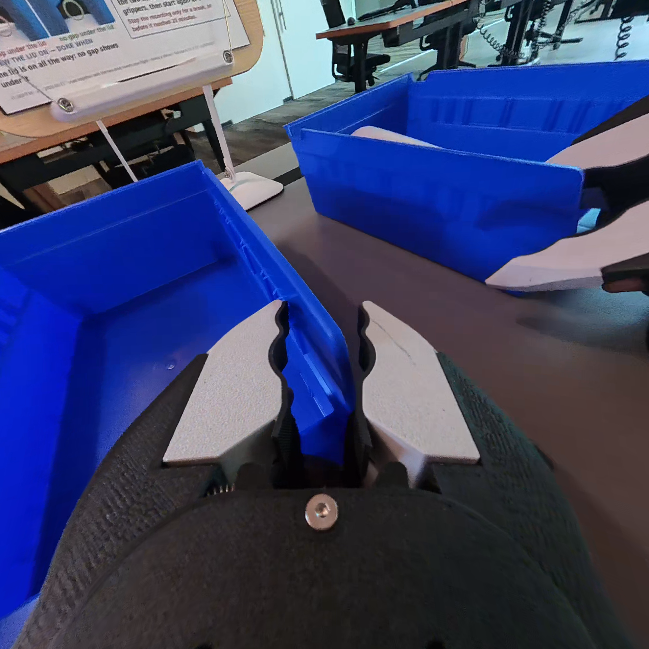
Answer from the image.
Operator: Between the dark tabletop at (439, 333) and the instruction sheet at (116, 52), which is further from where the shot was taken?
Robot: the instruction sheet
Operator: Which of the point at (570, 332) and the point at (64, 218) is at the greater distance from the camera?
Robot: the point at (64, 218)
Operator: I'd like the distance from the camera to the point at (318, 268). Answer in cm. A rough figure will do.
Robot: 29 cm
